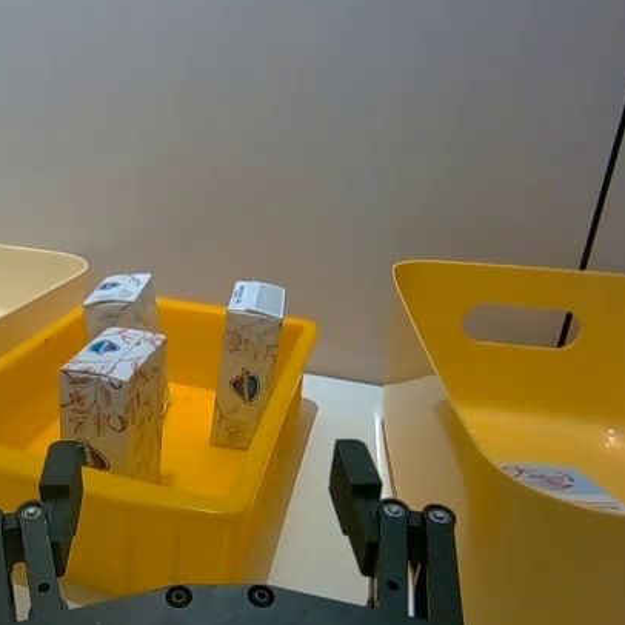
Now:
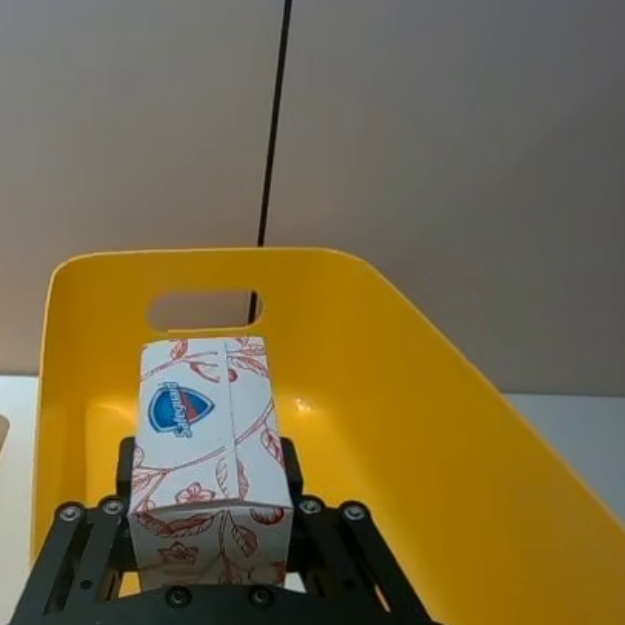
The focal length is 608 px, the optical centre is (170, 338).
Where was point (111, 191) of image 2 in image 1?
[442, 213]
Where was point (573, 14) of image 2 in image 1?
out of view
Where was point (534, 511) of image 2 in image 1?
out of view
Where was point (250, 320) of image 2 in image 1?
[560, 343]
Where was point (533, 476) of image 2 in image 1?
out of view
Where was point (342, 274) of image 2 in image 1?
out of view
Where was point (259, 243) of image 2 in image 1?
[581, 268]
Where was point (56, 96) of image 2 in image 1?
[409, 130]
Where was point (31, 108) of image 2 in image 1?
[385, 140]
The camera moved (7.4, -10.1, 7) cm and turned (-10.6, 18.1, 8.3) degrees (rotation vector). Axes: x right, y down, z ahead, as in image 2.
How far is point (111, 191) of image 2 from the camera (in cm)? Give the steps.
In image 1: (442, 213)
Lens distortion: small
Corrected for the turn = (442, 213) rotated by (10.6, -18.1, -8.3) degrees = (215, 80)
Shift in y = 80 - 191 = -111 px
Pixels from centre = 80 - 338 = -258 px
Depth = (focal length × move down - pixels from centre × move ahead) / shift = (608 × (-10.1) - (-258) × 7) / (-111) = (-6140.8 - (-1806)) / (-111) = -4334.8 / (-111) = 39.1 cm
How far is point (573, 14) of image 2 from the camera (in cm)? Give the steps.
In image 1: out of view, so can't triangulate
Depth by eye ≈ 32.7 cm
